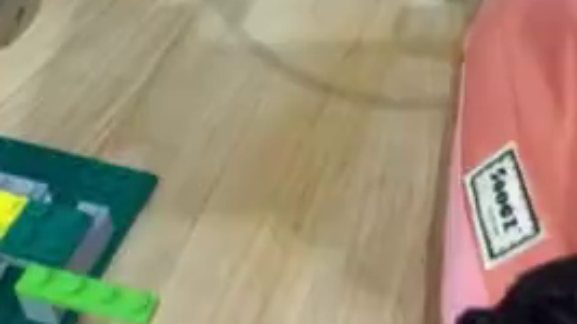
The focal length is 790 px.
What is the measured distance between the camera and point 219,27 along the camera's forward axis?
360 millimetres

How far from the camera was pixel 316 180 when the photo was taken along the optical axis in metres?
0.30

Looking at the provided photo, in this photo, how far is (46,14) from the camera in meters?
0.36

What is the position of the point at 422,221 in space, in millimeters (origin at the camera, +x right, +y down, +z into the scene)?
(49, 22, 285)

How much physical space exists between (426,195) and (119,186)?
11.0 cm

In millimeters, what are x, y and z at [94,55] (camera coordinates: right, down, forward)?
(-77, -43, 344)

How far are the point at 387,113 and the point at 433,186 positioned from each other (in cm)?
4.3

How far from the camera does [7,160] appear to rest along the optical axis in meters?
0.30

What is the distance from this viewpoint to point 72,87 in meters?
0.33

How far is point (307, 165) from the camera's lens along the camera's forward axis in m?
0.30

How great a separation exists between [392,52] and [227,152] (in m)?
0.09

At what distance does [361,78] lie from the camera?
34.0 centimetres

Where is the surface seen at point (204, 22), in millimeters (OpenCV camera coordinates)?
(-35, -60, 362)

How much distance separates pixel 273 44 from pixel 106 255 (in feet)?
0.42

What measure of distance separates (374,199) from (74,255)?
0.396ft

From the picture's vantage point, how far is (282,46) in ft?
1.16

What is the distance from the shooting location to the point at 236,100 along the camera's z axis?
0.33 metres

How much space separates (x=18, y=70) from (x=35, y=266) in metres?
0.15
